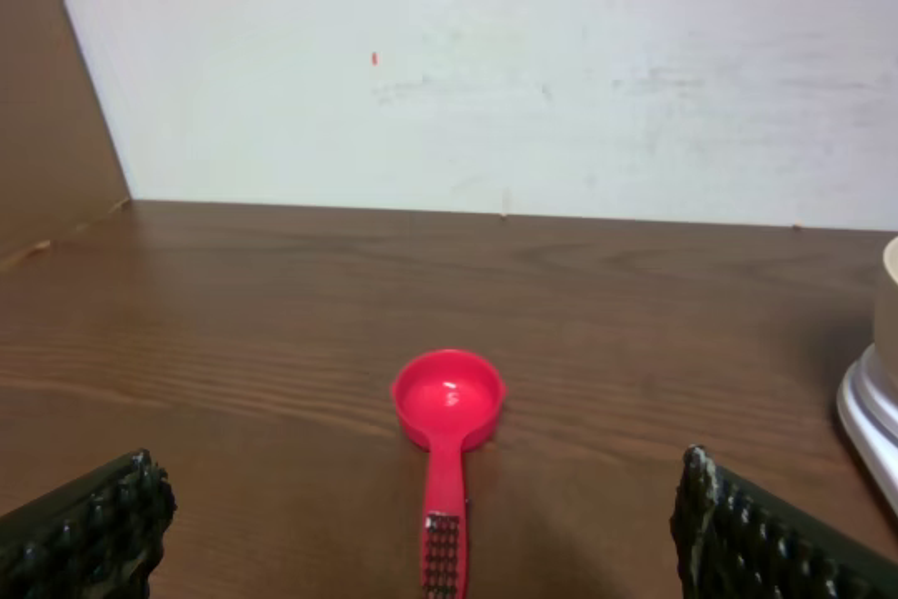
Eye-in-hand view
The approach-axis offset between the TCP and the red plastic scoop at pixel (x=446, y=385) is 20.9 centimetres.
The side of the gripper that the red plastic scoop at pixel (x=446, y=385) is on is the right.
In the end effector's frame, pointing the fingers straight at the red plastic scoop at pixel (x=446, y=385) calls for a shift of 1.1 centimetres to the right and 12.4 centimetres down.
